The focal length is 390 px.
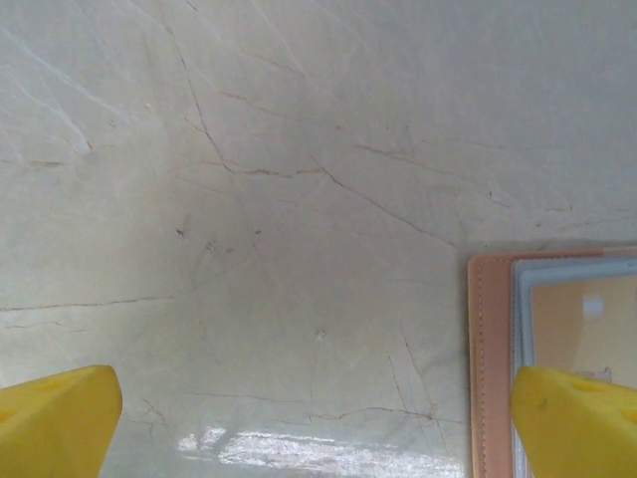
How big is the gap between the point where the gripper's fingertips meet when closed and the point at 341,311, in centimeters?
5.5

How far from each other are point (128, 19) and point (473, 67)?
0.132 meters

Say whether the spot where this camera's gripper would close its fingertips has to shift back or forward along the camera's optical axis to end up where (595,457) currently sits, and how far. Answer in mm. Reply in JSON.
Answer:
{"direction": "back", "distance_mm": 26}

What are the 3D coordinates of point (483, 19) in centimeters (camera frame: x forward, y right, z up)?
(15.8, 6.9, 9.0)

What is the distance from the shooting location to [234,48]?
0.467 feet

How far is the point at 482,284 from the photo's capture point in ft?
0.505

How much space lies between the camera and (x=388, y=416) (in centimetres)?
14.8

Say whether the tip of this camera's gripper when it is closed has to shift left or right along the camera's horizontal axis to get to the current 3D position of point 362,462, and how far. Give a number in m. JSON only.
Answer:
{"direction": "right", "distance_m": 0.018}

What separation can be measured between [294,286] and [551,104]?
131mm

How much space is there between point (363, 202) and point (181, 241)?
0.223 ft

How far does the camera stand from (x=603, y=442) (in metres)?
0.065

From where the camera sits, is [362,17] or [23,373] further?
[362,17]

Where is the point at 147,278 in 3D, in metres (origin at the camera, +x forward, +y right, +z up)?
(0.136, -0.058, -0.013)

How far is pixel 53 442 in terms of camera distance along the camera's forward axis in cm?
7.1

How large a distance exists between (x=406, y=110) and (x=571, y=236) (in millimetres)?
87

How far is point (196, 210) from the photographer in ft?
0.456

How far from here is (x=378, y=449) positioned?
0.147m

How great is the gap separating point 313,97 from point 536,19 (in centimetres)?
10.2

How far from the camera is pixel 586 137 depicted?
164 mm

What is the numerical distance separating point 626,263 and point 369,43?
0.138 meters

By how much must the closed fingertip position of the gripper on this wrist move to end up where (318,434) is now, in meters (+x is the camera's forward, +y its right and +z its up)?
(0.051, 0.001, -0.037)

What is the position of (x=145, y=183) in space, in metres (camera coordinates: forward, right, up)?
(0.137, -0.059, 0.020)

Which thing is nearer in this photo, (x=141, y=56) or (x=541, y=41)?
(x=141, y=56)

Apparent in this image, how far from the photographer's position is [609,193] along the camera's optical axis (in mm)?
165

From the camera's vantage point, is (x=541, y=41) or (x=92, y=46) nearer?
(x=92, y=46)
